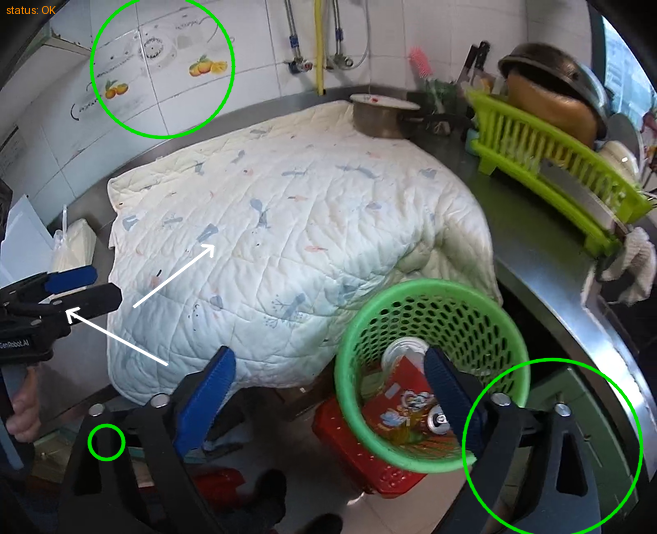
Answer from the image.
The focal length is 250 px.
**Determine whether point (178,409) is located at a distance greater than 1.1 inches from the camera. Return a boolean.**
true

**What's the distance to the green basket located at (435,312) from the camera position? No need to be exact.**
approx. 15 inches

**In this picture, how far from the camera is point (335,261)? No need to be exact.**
approx. 12 inches

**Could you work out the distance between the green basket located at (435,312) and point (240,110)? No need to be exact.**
approx. 26 inches

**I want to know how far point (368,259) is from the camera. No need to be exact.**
approx. 13 inches

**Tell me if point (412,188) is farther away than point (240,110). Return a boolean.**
false

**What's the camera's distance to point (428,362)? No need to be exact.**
approx. 4 inches

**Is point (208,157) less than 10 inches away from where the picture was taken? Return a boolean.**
false

